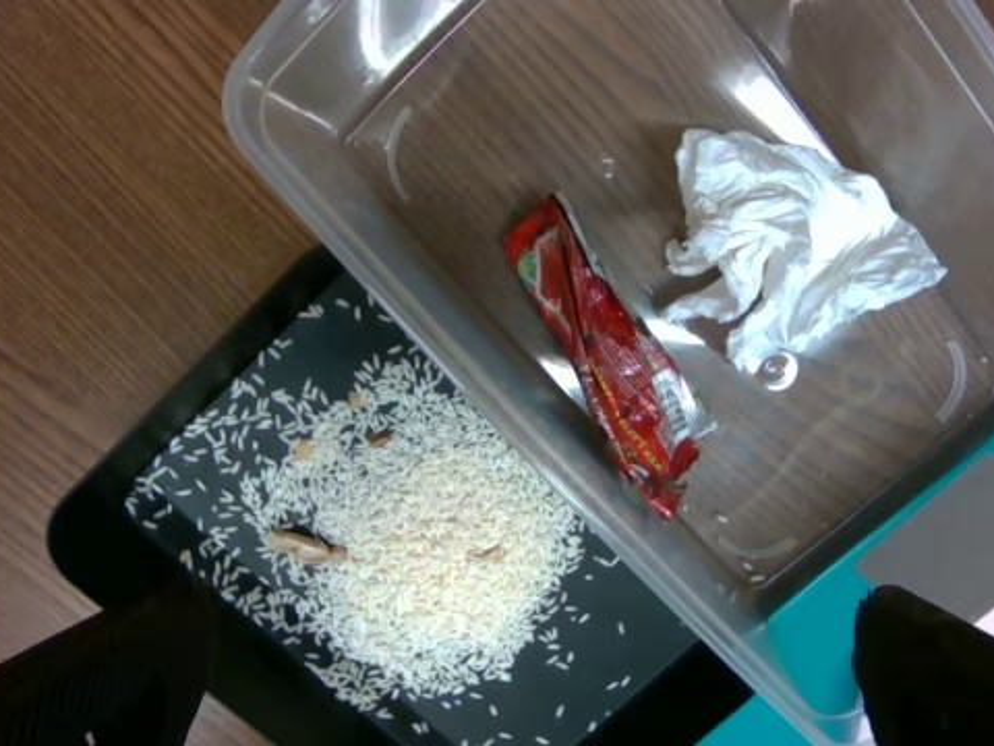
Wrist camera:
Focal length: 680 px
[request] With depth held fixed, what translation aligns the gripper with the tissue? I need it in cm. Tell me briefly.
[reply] Just 9.7 centimeters to the right and 0.9 centimeters up.
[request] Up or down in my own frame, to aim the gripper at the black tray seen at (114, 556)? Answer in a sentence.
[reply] In the tool frame, pointing straight at the black tray seen at (114, 556) requires the gripper to move down.
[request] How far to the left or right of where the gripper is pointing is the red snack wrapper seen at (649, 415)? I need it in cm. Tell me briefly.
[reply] Best guess: 4.6 centimeters to the right.
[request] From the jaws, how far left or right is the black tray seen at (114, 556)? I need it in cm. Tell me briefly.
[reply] Just about 18.9 centimeters to the left.
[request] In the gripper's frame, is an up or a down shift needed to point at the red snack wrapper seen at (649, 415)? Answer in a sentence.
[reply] In the end effector's frame, the vertical direction toward the red snack wrapper seen at (649, 415) is down.
